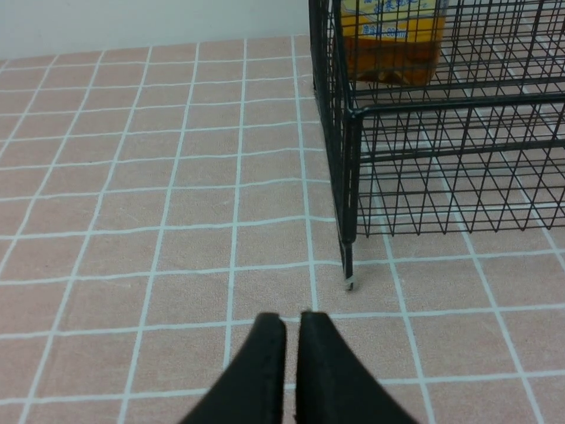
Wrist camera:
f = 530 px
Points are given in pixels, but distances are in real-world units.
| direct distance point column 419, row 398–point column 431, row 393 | 0.7 cm |
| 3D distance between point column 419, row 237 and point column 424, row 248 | 1.0 cm |
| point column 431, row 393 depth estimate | 27.0 cm |
